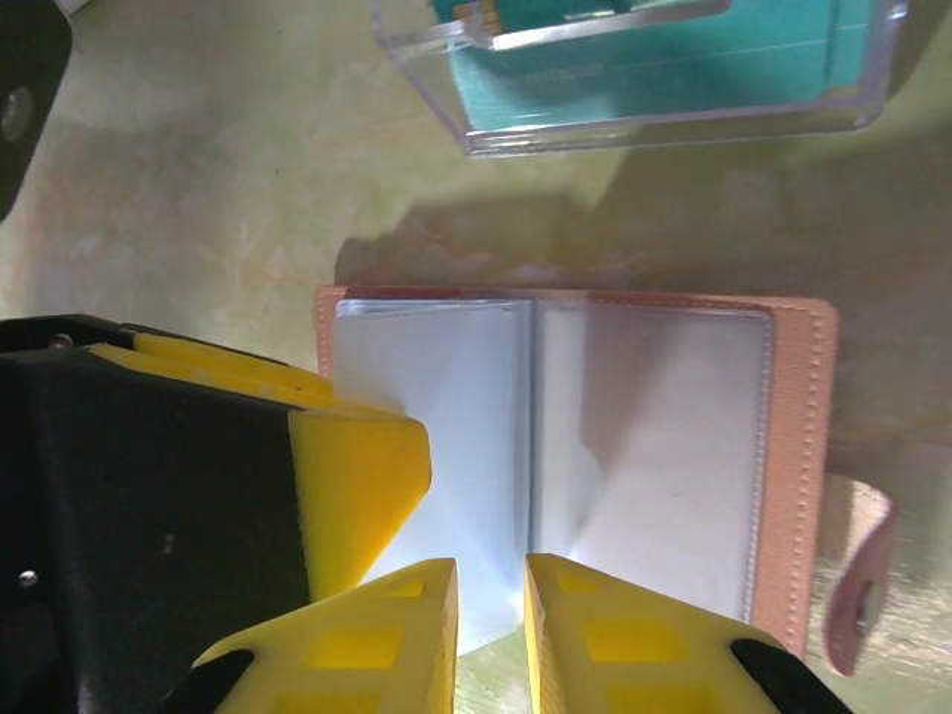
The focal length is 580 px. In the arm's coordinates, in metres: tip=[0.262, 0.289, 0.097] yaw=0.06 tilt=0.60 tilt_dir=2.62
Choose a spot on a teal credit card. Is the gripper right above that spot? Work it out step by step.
Teal credit card: pixel (765, 52)
Where the gripper would land: (617, 467)
Offset right in the picture ≈ 0.033 m
Offset up in the picture ≈ 0.096 m
Picture right, in the arm's axes = (cos(yaw), sin(yaw)) = (cos(0.06), sin(0.06)) = (0.998, 0.060)
Picture up, in the arm's axes = (-sin(yaw), cos(yaw)) = (-0.060, 0.998)
Move = offset right × picture right + offset up × picture up = 0.033 × (0.998, 0.060) + 0.096 × (-0.060, 0.998) = (0.027, 0.098) m
Target = tip + move = (0.262, 0.289) + (0.027, 0.098) = (0.289, 0.387) m
Length of the move = √(0.027² + 0.098²) = 0.102 m
Lined up (within 0.02 m)? 0.102 ≥ 0.02, so no
